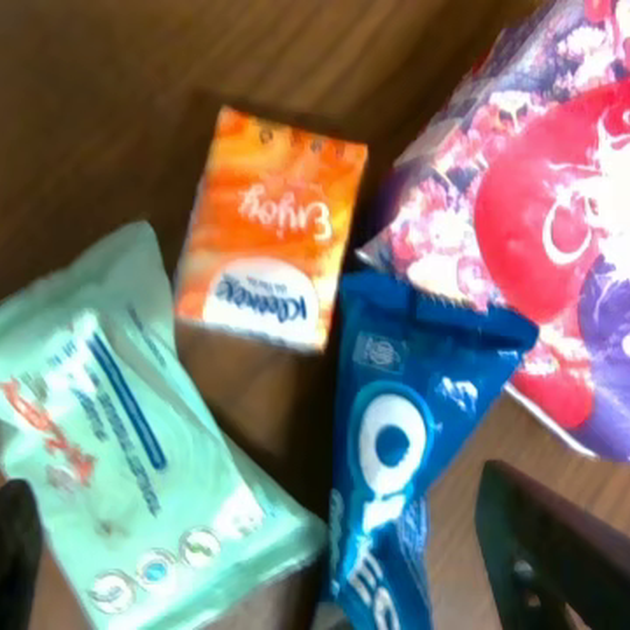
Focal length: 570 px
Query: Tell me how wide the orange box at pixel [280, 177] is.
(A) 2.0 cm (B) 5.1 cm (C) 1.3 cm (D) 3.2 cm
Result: (B)
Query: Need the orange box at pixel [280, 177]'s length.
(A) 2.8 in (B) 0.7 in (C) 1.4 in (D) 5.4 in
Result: (A)
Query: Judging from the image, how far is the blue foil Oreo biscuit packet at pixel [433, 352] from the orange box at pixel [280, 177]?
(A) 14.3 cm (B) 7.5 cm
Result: (B)
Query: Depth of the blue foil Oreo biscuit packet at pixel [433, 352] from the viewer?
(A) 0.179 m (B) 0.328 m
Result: (A)
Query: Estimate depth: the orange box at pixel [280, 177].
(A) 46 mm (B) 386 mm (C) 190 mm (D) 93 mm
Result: (C)
